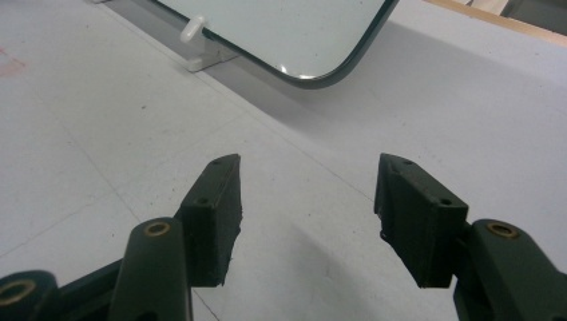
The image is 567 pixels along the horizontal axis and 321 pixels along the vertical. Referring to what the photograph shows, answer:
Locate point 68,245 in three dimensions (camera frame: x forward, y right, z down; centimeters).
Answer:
(13.1, -9.7, 3.9)

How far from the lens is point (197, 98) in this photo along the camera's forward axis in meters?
0.205

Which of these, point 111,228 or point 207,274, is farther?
point 111,228

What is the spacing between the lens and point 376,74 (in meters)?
0.239

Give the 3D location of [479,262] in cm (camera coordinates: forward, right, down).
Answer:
(6.0, 4.1, 2.1)

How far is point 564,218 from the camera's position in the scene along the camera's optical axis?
158mm

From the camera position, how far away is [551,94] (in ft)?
0.780

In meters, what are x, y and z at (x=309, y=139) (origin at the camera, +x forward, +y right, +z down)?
(0.183, 0.017, -0.013)

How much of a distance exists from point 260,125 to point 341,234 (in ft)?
0.289

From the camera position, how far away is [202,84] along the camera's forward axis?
21.6 centimetres

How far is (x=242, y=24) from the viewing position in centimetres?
19.4

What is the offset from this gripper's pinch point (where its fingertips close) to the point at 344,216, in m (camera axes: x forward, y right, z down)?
(0.037, 0.023, 0.022)

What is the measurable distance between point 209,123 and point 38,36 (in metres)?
0.190

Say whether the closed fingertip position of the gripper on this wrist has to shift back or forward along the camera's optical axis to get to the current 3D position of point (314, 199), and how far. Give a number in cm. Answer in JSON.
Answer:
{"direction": "forward", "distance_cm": 4.2}

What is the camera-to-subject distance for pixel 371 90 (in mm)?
223

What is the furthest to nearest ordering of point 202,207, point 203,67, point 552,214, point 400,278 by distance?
1. point 203,67
2. point 552,214
3. point 400,278
4. point 202,207

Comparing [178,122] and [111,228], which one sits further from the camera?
[178,122]

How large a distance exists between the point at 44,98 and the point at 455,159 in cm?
27.4

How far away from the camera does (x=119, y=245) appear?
132mm

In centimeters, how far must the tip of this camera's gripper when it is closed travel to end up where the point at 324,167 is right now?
5.9

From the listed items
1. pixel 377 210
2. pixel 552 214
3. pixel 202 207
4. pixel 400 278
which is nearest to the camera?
pixel 202 207

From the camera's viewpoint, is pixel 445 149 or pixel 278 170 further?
pixel 445 149

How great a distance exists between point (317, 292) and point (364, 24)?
5.48 inches

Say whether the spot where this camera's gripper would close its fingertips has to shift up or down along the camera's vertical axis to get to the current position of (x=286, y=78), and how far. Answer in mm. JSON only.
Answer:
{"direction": "up", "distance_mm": 56}

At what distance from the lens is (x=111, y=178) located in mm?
156

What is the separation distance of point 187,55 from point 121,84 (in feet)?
0.194

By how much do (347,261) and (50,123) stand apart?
7.68 inches
